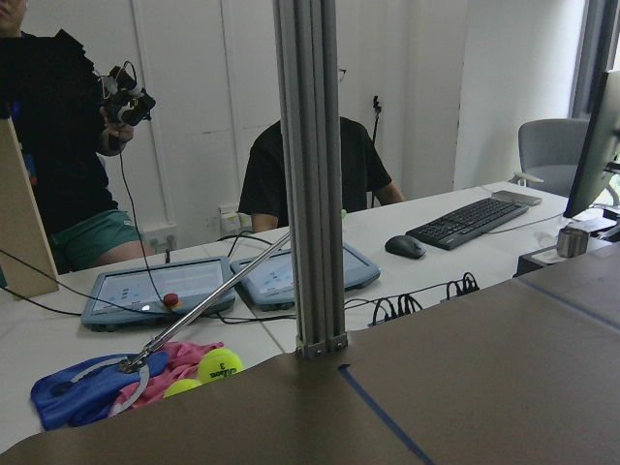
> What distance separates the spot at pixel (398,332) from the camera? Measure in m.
0.662 metres
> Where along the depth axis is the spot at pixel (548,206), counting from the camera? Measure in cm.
144.0 centimetres
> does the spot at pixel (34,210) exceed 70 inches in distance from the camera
no
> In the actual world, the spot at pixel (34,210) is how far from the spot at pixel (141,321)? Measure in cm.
36.5 centimetres
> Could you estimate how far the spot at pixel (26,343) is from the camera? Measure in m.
0.851 metres
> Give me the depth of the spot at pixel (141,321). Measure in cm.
88.6 centimetres
